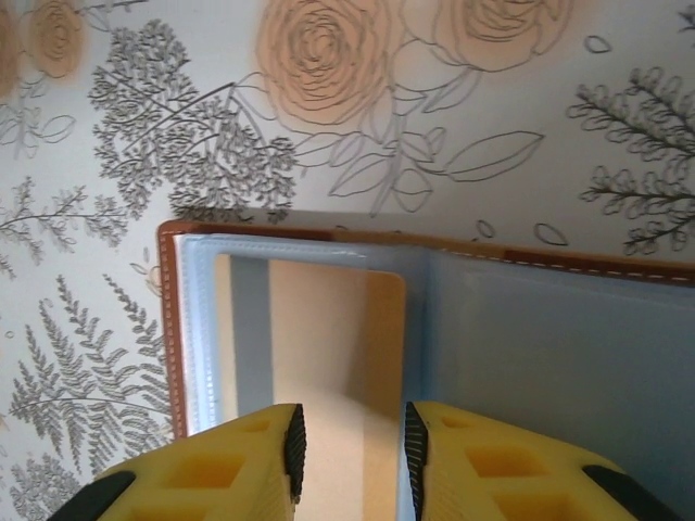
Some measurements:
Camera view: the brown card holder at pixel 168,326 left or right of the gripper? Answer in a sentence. Relative to the end effector, the brown card holder at pixel 168,326 falls on the left.
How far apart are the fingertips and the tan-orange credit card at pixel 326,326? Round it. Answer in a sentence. Distance from the claw tips to the tan-orange credit card at pixel 326,326 is estimated at 2cm.
